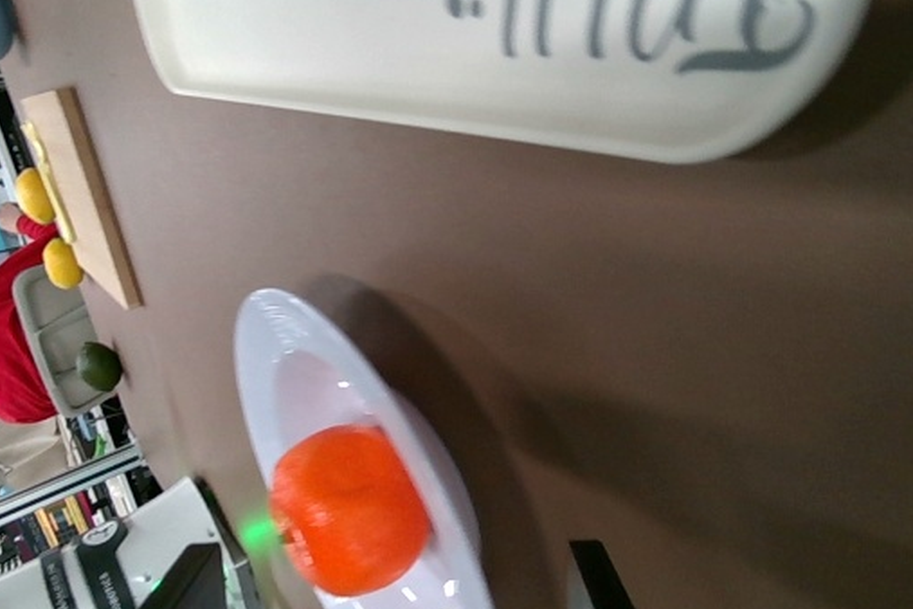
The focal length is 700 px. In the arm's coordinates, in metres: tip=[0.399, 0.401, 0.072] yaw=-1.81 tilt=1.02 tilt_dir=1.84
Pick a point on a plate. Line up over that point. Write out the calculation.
Plate: at (265, 368)
Going straight down, the gripper lands at: (610, 436)
Offset right in the picture ≈ -0.187 m
Offset up in the picture ≈ -0.072 m (as if seen from straight overhead; perspective puts the point's pixel above the landing spot)
Picture right, in the arm's axes = (cos(yaw), sin(yaw)) = (cos(-1.81), sin(-1.81)) = (-0.237, -0.972)
Picture up, in the arm's axes = (-sin(yaw), cos(yaw)) = (0.972, -0.237)
Move = offset right × picture right + offset up × picture up = -0.187 × (-0.237, -0.972) + (-0.072) × (0.972, -0.237) = (-0.026, 0.199) m
New position = tip + move = (0.399, 0.401) + (-0.026, 0.199) = (0.373, 0.600) m
Distance to move = √((-0.026)² + 0.199²) = 0.201 m
Lined up before moving (within 0.02 m)? 0.201 ≥ 0.02, so no
